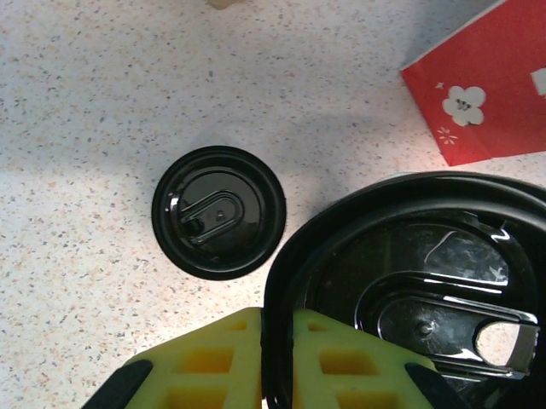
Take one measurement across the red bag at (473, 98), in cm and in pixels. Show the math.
Physical span ≈ 11.6 cm
Endpoints: (473, 21), (473, 162)
Span in pixels = 162 − 21 = 141 px
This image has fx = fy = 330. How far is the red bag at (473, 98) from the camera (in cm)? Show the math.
Distance = focal length × physical span ÷ span in pixels = 330 × 11.6 ÷ 141 = 27.1 cm
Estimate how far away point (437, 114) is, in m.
0.303
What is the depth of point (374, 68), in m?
0.317
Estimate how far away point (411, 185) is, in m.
0.078
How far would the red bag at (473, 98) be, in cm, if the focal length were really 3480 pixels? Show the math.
Distance = focal length × physical span ÷ span in pixels = 3480 × 11.6 ÷ 141 = 286.3 cm
